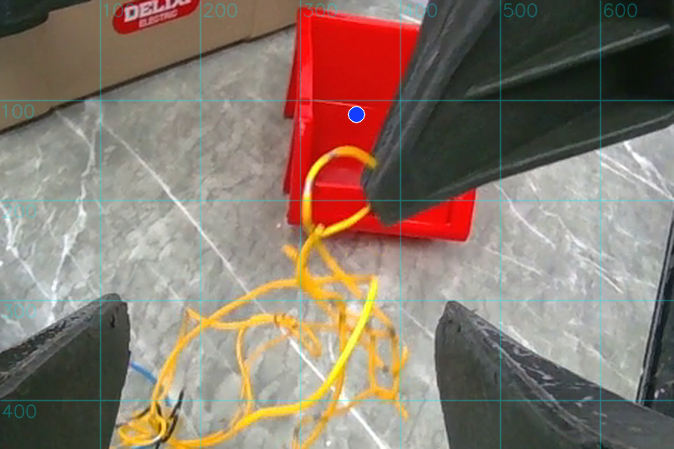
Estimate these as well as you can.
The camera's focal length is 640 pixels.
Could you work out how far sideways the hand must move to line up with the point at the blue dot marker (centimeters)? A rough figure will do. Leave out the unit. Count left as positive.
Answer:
-4
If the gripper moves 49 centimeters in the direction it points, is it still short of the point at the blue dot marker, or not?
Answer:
no
